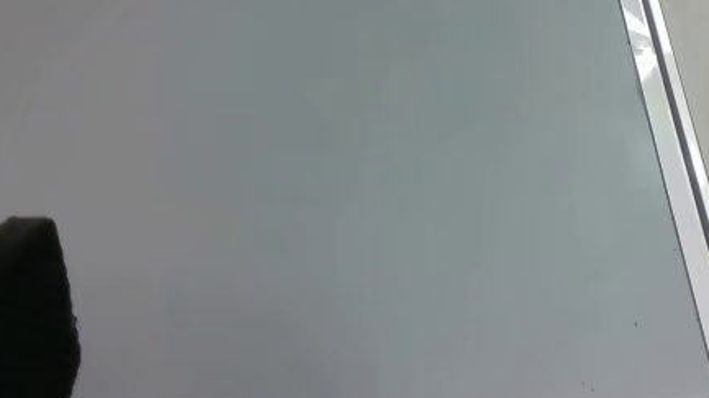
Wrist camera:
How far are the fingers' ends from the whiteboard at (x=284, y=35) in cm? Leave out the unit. 33.4
